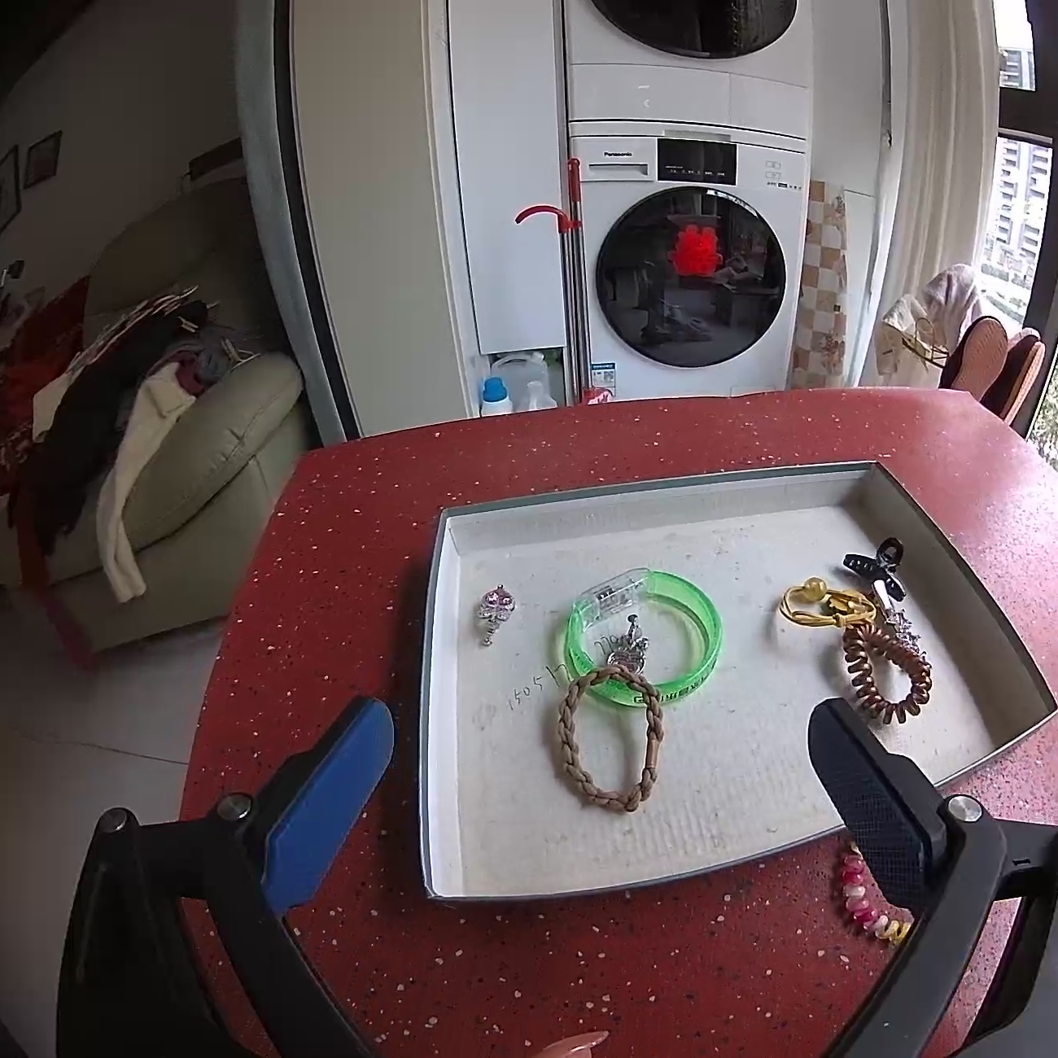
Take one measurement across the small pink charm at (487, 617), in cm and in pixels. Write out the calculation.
True size: about 2.6 cm
Endpoints: (478, 632), (506, 591)
Size in pixels = sqrt((506 - 478)^2 + (632 - 591)^2) = 50 px
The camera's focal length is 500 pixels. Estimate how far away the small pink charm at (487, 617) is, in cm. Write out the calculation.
Distance = focal length * true size / size in pixels = 500 * 2.6 / 50 = 26.0 cm
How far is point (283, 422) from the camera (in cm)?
82.9
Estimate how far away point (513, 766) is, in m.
0.202
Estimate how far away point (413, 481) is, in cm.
36.7
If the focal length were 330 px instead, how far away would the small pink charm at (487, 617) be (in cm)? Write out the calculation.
Distance = focal length * true size / size in pixels = 330 * 2.6 / 50 = 17.2 cm
